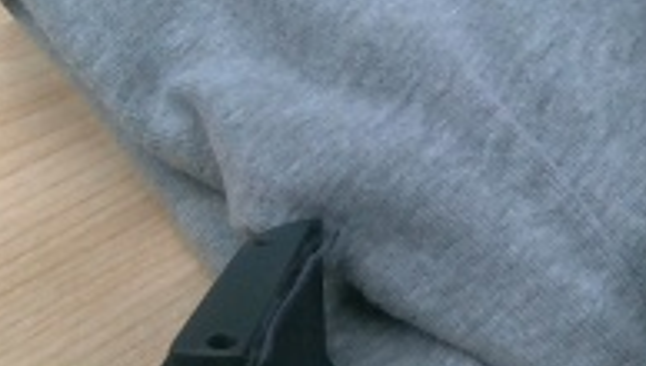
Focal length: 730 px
camera to the surface at column 208, row 324 distance pls
Answer in millimeters. -> 73 mm
What is the distance between the camera and the surface at column 327, row 314, in millimeters? -> 96 mm
Check whether the distance from the camera to the surface at column 604, row 68 is below 200 mm. (Y/N) -> Y
the camera and the surface at column 241, row 351 less than 100 mm apart? (Y/N) -> Y
